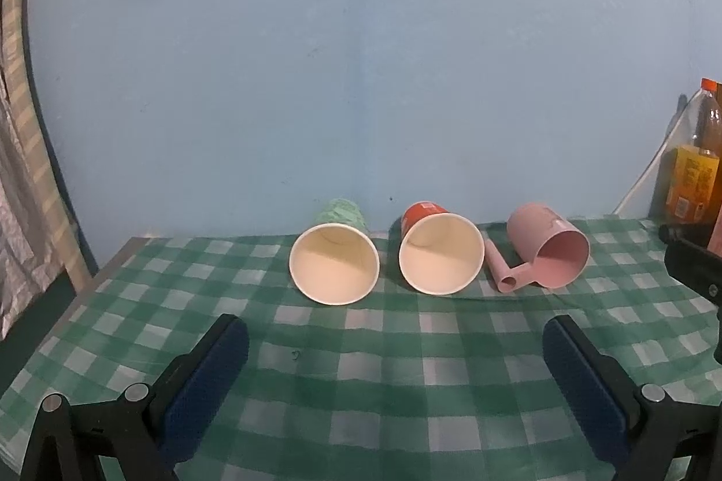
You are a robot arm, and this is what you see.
Query: For someone standing behind the camera and facing the same way, is the mug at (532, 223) to their left or right of the green paper cup?
Result: Right.
Query: From the camera's angle, does the mug head right if it's pushed away from the green paper cup?
Result: Yes.
